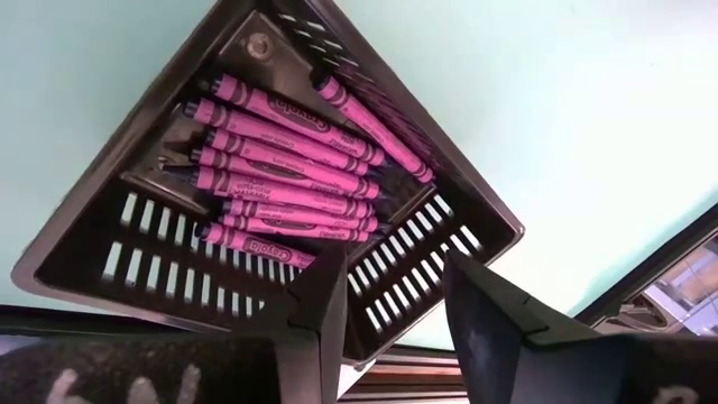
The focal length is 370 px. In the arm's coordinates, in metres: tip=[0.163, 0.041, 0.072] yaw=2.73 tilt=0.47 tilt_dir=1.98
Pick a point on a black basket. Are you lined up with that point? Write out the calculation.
Black basket: pixel (158, 271)
Spot straight below the gripper: (331, 158)
Error right in the image ≈ -0.072 m
Error up in the image ≈ -0.017 m
Image right, in the arm's axes = (cos(yaw), sin(yaw)) = (cos(2.73), sin(2.73)) = (-0.916, 0.400)
Image up, in the arm's axes = (-sin(yaw), cos(yaw)) = (-0.400, -0.916)
Move = error right × image right + error up × image up = -0.072 × (-0.916, 0.400) + (-0.017) × (-0.400, -0.916) = (0.073, -0.013) m
Goal = tip + move = (0.163, 0.041) + (0.073, -0.013) = (0.236, 0.028) m
Distance to move = √(0.073² + (-0.013)²) = 0.074 m
Lined up (within 0.02 m)? 0.074 ≥ 0.02, so no
